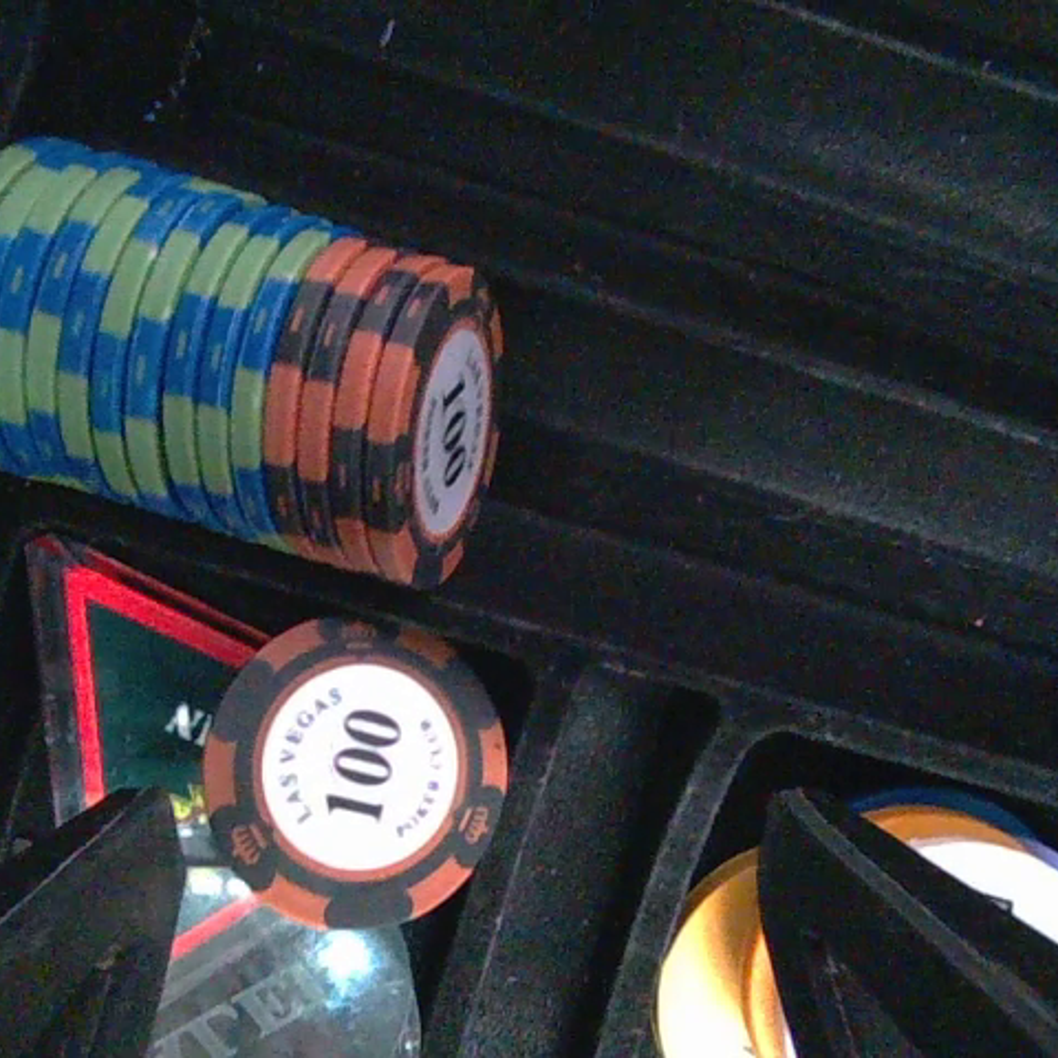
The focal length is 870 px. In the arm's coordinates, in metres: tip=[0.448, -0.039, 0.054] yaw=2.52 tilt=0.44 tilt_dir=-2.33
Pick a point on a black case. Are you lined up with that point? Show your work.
Black case: pixel (829, 527)
Spot straight below the gripper: (463, 798)
Offset right in the image ≈ 0.055 m
Offset up in the image ≈ 0.035 m
Image right, in the arm's axes = (cos(yaw), sin(yaw)) = (cos(2.52), sin(2.52)) = (-0.813, 0.582)
Image up, in the arm's axes = (-sin(yaw), cos(yaw)) = (-0.582, -0.813)
Move = offset right × image right + offset up × image up = 0.055 × (-0.813, 0.582) + 0.035 × (-0.582, -0.813) = (-0.065, 0.004) m
Goal = tip + move = (0.448, -0.039) + (-0.065, 0.004) = (0.383, -0.035) m
Length of the move = √((-0.065)² + 0.004²) = 0.065 m
Lined up (within 0.02 m)? 0.065 ≥ 0.02, so no
